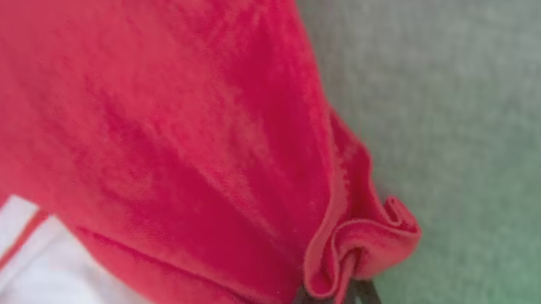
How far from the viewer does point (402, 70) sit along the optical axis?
0.281ft

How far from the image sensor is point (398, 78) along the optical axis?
0.282 ft

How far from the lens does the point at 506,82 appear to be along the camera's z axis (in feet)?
0.260

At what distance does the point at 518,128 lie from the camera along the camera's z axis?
79 mm

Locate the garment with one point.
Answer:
(138,86)

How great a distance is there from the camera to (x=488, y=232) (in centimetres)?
8.3

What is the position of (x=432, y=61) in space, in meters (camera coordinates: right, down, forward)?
(0.034, -0.019, 0.084)

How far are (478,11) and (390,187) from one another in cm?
4.1

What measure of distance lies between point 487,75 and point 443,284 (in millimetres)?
49

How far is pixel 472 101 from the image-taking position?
0.268 feet

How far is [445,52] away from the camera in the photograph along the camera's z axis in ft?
0.271

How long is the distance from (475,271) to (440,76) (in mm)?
46

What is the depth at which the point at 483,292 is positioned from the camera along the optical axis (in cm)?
8.5

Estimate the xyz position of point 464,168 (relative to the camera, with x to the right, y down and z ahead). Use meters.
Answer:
(0.043, 0.003, 0.083)
